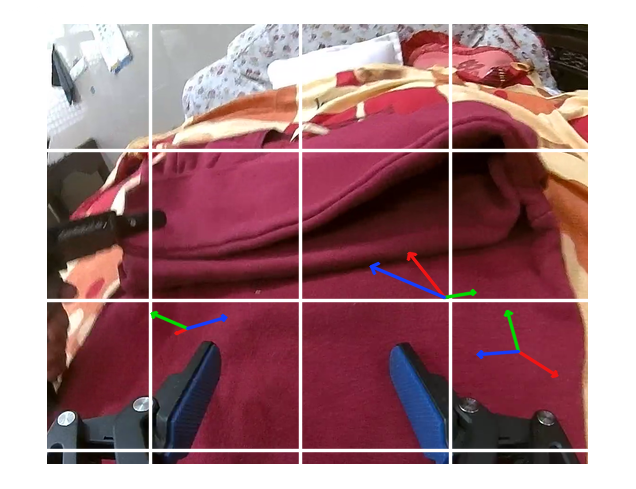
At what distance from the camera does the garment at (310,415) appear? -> 4.1 inches, roughly.
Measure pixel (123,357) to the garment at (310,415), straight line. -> approx 5.8 inches
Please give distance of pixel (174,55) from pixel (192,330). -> 56.5 inches
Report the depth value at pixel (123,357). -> Roughly 6.3 inches.
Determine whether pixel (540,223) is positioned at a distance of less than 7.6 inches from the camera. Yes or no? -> yes
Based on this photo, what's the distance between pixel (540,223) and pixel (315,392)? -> Around 5.6 inches.
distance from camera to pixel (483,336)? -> Somewhere near 4.1 inches.
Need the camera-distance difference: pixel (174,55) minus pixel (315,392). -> Pixel (174,55) is farther by 36.6 inches.
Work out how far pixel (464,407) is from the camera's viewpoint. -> Estimated at 2.6 inches.
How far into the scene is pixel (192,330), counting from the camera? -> 6.3 inches or so.
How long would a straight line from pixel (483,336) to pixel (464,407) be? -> It comes to 1.9 inches.
